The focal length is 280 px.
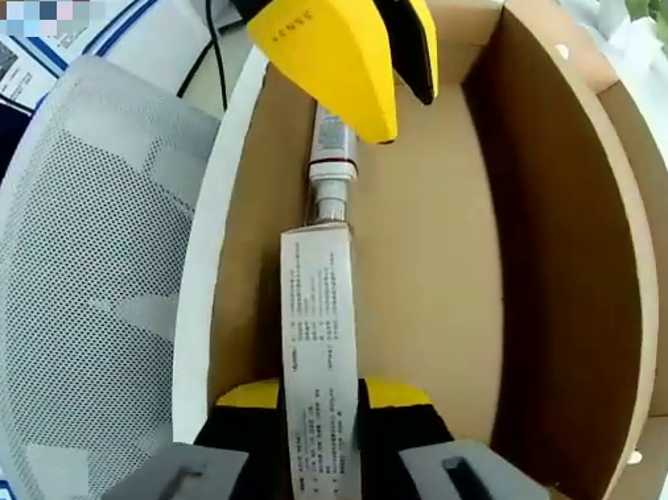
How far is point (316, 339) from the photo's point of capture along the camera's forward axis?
0.318 feet

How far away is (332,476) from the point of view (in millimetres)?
77

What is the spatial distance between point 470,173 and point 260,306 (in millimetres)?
155

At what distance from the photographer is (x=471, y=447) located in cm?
5.1

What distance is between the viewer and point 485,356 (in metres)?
0.135

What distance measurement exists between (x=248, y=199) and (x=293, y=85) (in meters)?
0.091

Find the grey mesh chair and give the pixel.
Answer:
(83, 276)

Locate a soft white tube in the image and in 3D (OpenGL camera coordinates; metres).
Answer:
[332, 143], at (-0.001, 0.065, -0.161)

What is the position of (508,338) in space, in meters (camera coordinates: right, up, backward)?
(0.103, -0.051, -0.134)

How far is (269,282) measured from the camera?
12.0 cm

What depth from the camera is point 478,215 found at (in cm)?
15.9

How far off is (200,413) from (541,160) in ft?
0.902

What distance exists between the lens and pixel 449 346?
0.464 feet

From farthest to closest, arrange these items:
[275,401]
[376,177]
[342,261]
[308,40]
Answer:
[376,177] > [342,261] > [275,401] > [308,40]

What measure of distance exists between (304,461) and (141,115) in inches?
10.75

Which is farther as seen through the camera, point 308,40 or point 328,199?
point 328,199

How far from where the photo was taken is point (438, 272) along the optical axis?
0.510 ft

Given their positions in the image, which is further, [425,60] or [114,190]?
[114,190]

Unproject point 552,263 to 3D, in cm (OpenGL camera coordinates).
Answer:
(11.4, -0.6, -11.1)
